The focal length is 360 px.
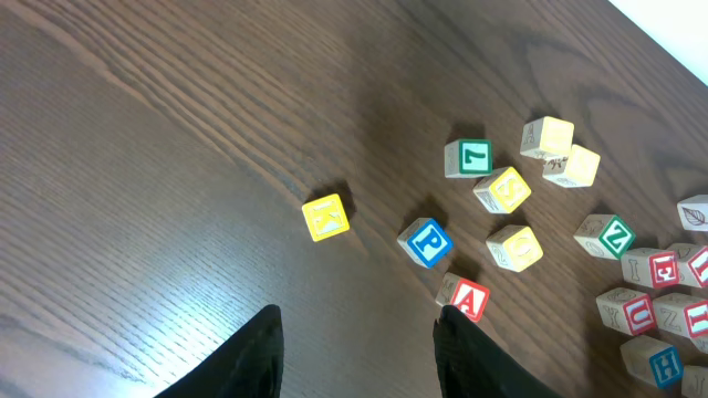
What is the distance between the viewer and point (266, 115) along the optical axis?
30.4cm

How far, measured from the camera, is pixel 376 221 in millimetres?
317

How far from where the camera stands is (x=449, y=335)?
0.270ft

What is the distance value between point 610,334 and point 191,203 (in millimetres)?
410

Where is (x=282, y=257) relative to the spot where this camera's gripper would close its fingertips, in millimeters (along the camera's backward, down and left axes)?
(-208, 15, 61)

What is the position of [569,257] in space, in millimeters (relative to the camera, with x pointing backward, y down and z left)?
(-346, 56, -206)

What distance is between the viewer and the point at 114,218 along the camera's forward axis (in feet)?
0.928

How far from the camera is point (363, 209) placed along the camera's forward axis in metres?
0.315

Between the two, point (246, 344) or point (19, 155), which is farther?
point (19, 155)

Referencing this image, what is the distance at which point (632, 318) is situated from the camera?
321 mm

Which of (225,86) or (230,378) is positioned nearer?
(230,378)

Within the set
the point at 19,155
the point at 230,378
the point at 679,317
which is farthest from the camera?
the point at 679,317

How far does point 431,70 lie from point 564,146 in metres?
0.136

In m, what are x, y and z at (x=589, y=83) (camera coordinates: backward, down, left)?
(-0.355, -0.116, -0.232)

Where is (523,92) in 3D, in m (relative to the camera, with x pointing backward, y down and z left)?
(-0.343, -0.103, -0.161)

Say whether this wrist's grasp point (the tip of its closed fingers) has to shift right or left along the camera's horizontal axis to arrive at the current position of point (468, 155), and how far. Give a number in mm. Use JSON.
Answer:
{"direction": "right", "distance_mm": 95}

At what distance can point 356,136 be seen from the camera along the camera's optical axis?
0.316m

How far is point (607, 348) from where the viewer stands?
13.77 inches

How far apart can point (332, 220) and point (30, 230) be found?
9.14 inches

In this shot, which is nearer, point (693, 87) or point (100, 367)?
point (100, 367)

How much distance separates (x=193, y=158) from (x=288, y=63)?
11.3cm

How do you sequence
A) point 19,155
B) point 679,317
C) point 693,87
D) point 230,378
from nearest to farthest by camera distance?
point 230,378, point 19,155, point 679,317, point 693,87

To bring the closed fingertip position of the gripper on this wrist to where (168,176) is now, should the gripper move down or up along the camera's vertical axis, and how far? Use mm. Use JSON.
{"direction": "up", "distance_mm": 52}

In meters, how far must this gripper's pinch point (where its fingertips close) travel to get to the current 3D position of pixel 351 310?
0.224

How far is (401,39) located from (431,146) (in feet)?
0.333

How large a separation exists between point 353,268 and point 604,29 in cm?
34.7

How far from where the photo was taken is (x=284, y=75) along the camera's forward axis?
30.8 cm
